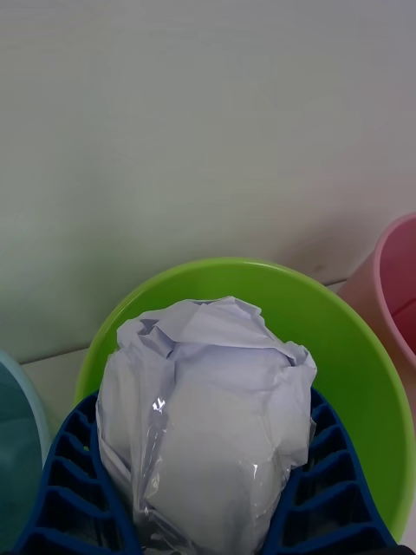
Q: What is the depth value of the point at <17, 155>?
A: 18.3 cm
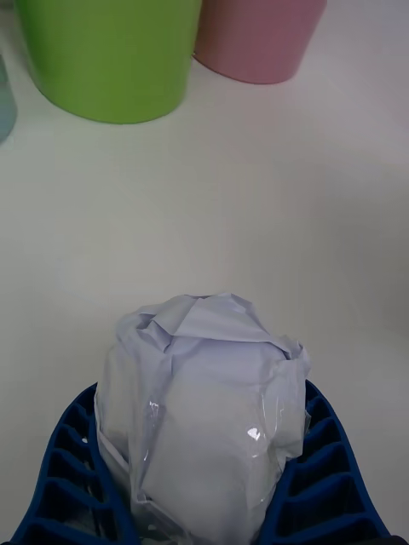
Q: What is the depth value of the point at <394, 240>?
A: 28.8 cm
